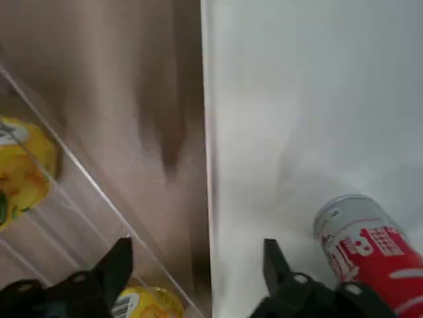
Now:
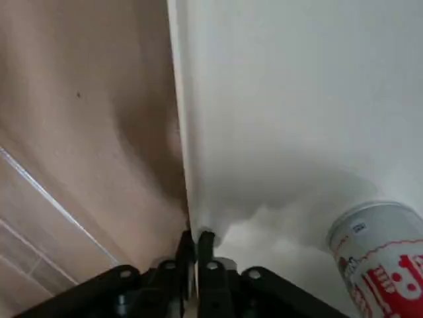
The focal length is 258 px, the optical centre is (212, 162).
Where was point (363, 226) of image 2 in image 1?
[338, 212]
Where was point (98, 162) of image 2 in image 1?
[140, 164]
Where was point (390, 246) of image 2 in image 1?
[355, 224]
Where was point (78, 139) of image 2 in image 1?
[128, 147]
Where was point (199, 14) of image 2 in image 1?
[220, 64]
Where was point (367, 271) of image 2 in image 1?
[339, 242]
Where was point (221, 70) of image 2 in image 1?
[233, 99]
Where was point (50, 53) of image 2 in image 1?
[117, 87]
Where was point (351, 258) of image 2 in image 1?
[329, 235]
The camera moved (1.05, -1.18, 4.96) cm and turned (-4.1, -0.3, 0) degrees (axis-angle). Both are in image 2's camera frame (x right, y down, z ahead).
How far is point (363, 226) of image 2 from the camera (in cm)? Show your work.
Match in image 1: (338, 212)
Lens distortion: small
Corrected for the turn = (338, 212) rotated by (4.1, 0.3, 0) degrees = (338, 193)
Shift in y = 193 - 226 = -33 px
Pixels from centre = 193 - 162 = 31 px
Depth = (focal length × move down - pixels from centre × move ahead) / shift = (258 × (-1.18) - 31 × 4.96) / (-33) = (-304.44 - 153.76) / (-33) = -458.2 / (-33) = 13.9 cm
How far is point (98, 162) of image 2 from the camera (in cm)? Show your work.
Match in image 1: (140, 164)
Lens distortion: small
Corrected for the turn = (140, 164) rotated by (4.1, 0.3, 0) degrees = (141, 146)
Shift in x = 141 - 98 = 43 px
Pixels from centre = 141 - 212 = -71 px
Depth = (focal length × move right - pixels from centre × move ahead) / shift = (258 × 1.05 - (-71) × 4.96) / 43 = (270.9 - (-352.16)) / 43 = 623.06 / 43 = 14.5 cm
